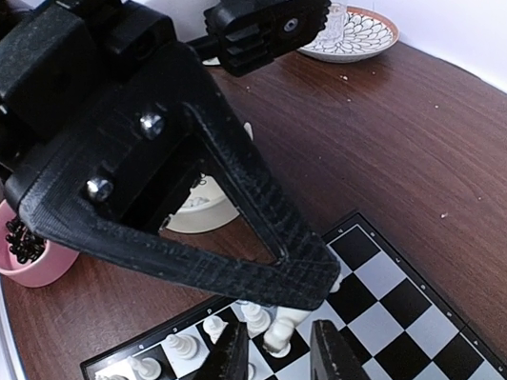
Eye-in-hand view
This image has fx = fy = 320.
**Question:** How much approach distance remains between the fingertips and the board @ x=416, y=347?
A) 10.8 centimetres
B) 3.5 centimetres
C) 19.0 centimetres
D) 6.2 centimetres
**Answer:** D) 6.2 centimetres

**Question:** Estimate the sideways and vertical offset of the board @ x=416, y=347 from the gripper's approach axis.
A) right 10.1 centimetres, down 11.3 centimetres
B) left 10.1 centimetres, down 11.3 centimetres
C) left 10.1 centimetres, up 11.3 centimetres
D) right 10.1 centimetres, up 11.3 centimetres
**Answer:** A) right 10.1 centimetres, down 11.3 centimetres

